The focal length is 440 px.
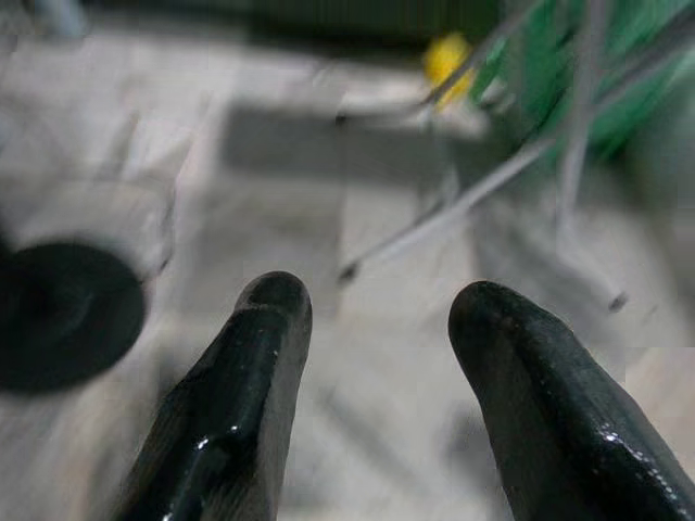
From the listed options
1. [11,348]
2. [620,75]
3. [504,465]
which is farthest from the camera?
[11,348]

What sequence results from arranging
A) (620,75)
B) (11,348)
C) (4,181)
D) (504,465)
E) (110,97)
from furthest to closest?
1. (110,97)
2. (4,181)
3. (11,348)
4. (620,75)
5. (504,465)

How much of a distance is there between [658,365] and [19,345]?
118.7cm

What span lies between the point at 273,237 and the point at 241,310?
82.2 centimetres

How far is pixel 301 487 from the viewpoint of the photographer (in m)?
0.668

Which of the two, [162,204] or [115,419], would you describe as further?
[162,204]

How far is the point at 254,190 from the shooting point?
94.0 centimetres

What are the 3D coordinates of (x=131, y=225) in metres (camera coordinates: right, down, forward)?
(-0.428, -0.070, 0.853)

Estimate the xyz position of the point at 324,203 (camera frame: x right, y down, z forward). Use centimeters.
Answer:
(-6.0, -12.4, 95.2)

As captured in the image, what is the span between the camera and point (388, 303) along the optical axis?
857mm

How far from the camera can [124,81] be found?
1.047 metres

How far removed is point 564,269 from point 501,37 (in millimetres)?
500

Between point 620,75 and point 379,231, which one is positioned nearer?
point 620,75

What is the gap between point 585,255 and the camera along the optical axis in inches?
39.72

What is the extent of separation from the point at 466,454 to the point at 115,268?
2.287 ft

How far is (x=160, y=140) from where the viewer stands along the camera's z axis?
0.968 m

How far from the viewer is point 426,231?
2.793ft

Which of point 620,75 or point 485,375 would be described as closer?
point 485,375

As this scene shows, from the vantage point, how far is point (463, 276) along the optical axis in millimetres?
914

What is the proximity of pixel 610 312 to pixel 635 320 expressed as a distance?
5.8 centimetres

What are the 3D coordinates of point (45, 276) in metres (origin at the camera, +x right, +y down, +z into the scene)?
(-0.544, 0.027, 0.775)

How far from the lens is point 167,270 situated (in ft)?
2.698

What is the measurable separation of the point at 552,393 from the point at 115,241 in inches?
35.79
